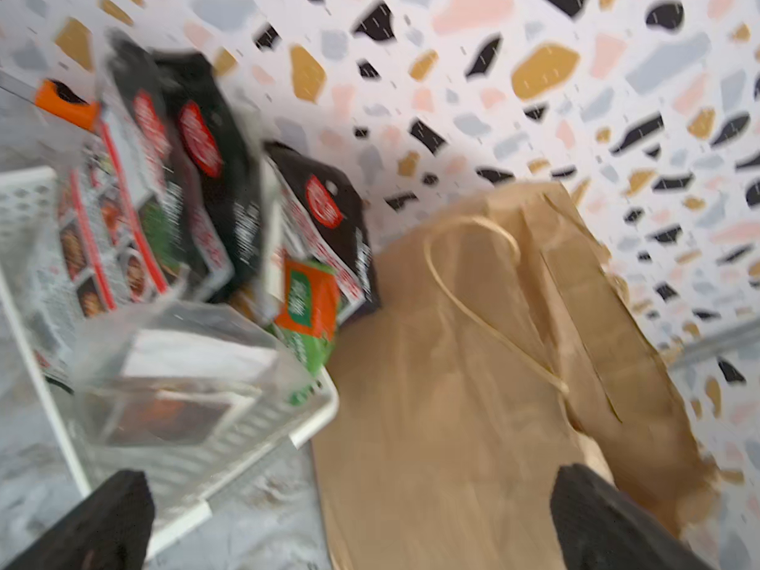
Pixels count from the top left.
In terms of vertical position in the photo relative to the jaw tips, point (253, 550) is further down.
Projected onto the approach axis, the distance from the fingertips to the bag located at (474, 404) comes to 6.1 in.
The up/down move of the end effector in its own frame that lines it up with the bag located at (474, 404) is 5.2 in down.
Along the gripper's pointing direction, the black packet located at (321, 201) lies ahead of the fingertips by 10.8 in.
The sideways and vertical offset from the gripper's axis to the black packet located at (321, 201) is 1.1 in to the left and 1.4 in down.
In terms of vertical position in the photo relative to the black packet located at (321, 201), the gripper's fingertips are further down.
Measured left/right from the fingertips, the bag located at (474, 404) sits 3.3 in to the right.
